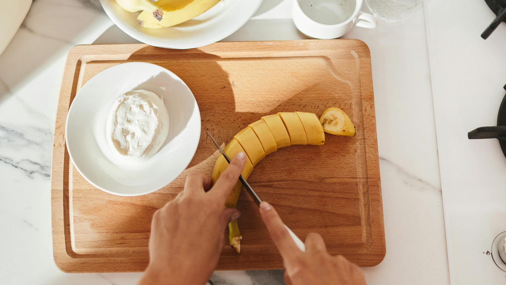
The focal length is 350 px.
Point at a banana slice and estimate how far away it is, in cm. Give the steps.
Pixel: (337, 123)
Opposite edges: (322, 114), (354, 132)
Size in pixels = √((354 − 322)² + (132 − 114)²) = 37 px
Actual size ≈ 4.3 cm
Distance from the camera = focal length × actual size / size in pixels = 350 × 4.3 / 37 = 40.7 cm
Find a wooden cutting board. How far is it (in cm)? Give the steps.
Pixel: (225, 110)
Opposite edges: (51, 189), (375, 128)
Size in pixels = √((375 − 51)² + (189 − 128)²) = 330 px
Actual size ≈ 39.1 cm
Distance from the camera = focal length × actual size / size in pixels = 350 × 39.1 / 330 = 41.5 cm
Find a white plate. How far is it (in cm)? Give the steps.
Pixel: (95, 129)
Opposite edges: (74, 162), (193, 95)
Size in pixels = √((193 − 74)² + (162 − 95)²) = 137 px
Actual size ≈ 15.4 cm
Distance from the camera = focal length × actual size / size in pixels = 350 × 15.4 / 137 = 39.3 cm
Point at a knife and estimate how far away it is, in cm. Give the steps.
Pixel: (256, 196)
Opposite edges: (205, 131), (304, 251)
Size in pixels = √((304 − 205)² + (251 − 131)²) = 156 px
Actual size ≈ 16.6 cm
Distance from the camera = focal length × actual size / size in pixels = 350 × 16.6 / 156 = 37.2 cm
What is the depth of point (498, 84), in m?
0.44
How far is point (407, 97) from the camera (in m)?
0.44
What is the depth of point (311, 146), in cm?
41.8
